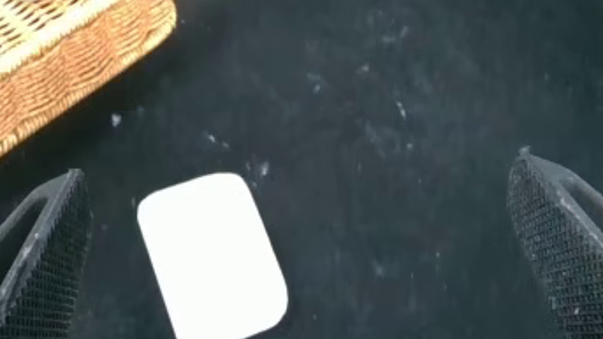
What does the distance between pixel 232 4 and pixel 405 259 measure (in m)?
0.20

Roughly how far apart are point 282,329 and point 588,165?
0.766ft

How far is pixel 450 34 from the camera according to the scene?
0.41 m

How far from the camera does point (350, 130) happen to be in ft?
1.17

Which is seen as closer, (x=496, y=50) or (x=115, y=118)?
(x=115, y=118)

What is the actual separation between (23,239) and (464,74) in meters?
0.35

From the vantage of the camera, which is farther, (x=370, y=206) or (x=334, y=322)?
(x=370, y=206)

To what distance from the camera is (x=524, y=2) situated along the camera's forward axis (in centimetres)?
43.8

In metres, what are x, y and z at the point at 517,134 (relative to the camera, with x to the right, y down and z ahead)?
(0.140, -0.022, 0.385)

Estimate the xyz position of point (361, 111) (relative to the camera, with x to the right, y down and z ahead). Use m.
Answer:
(0.037, -0.036, 0.365)

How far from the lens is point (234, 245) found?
0.941 ft

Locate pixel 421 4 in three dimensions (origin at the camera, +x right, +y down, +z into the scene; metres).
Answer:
(0.083, -0.116, 0.415)

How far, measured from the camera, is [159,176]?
1.034 feet

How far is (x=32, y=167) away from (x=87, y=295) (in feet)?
0.26

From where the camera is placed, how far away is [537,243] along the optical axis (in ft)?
0.37

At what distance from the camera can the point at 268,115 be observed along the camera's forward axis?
1.143 feet

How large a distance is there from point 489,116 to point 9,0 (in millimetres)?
311

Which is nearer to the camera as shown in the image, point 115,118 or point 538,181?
point 538,181

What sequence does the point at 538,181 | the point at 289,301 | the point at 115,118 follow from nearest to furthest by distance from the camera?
the point at 538,181 → the point at 289,301 → the point at 115,118

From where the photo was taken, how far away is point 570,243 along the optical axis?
10.2 cm

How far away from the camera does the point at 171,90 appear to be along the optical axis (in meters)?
0.34

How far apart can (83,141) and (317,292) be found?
0.511ft

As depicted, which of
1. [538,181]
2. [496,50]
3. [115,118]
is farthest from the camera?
[496,50]
